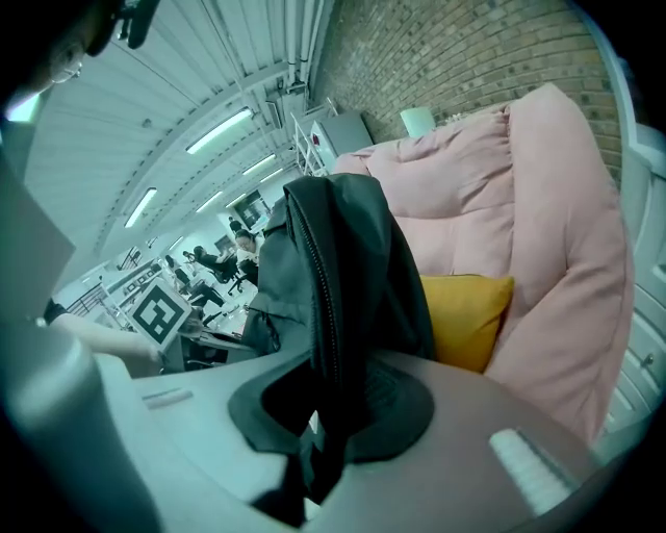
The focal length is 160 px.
<question>Please report the distance between the lens and the surface at 426,196. In centimetres, please. Say it as you would aloud.</question>
<answer>Thirty centimetres</answer>
<question>Please report the distance between the lens and the surface at 363,131. In centimetres, please. Say it as you would aloud.</question>
<answer>One hundred fifty-one centimetres</answer>
<question>Please report the distance between the lens and the surface at 223,314. In centimetres, please. Say it as you would aloud.</question>
<answer>Two hundred two centimetres</answer>
